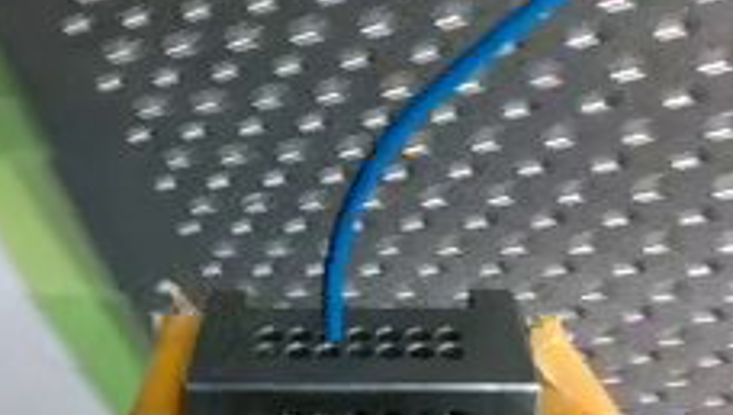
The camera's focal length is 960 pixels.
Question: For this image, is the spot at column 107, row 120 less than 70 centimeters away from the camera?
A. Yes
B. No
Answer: A.

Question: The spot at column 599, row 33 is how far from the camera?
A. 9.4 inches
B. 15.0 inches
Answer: A.

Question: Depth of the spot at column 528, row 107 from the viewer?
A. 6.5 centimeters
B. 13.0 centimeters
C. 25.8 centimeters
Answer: C.

